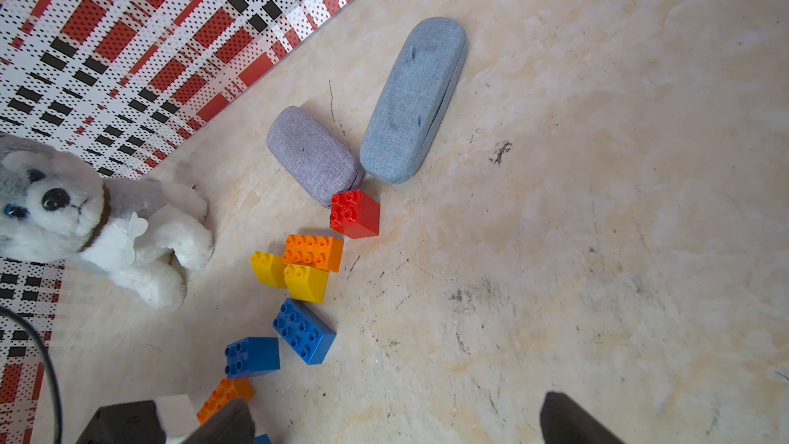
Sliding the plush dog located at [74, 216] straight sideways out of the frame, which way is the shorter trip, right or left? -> left
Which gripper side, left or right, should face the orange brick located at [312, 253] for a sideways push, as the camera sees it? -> left
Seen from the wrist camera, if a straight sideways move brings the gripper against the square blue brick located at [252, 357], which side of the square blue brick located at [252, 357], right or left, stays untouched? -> left
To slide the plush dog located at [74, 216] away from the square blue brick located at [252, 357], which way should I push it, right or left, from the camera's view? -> left
